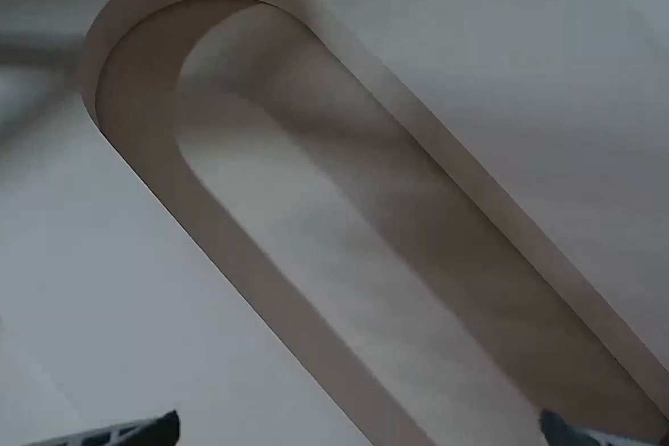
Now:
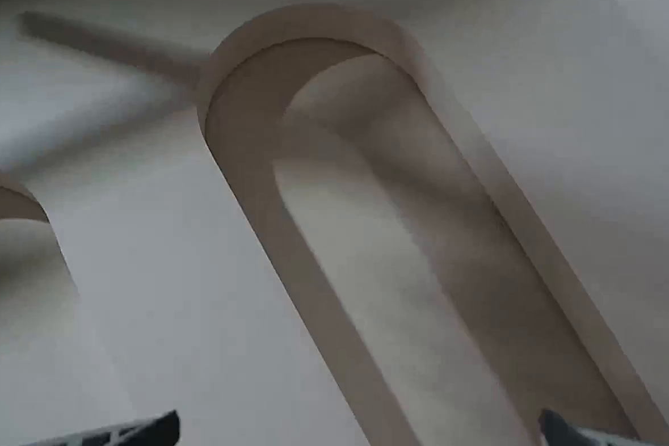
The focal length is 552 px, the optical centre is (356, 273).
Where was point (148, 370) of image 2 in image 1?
[89, 377]
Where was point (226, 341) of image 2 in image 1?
[164, 330]
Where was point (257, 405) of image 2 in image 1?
[211, 387]
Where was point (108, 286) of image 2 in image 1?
[27, 300]
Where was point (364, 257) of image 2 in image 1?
[291, 215]
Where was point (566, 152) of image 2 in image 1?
[472, 69]
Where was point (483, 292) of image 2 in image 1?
[417, 226]
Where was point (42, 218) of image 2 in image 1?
out of view
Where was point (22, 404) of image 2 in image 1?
out of view
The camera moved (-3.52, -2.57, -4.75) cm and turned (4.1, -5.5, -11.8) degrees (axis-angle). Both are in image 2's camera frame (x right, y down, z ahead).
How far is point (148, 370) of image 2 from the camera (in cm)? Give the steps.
Same point in image 1: (89, 377)
Lens distortion: too large to triangulate
Depth by eye ≈ 139.5 cm
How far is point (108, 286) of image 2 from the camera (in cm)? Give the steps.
Same point in image 1: (27, 300)
Lens distortion: too large to triangulate
Depth by eye ≈ 144.1 cm
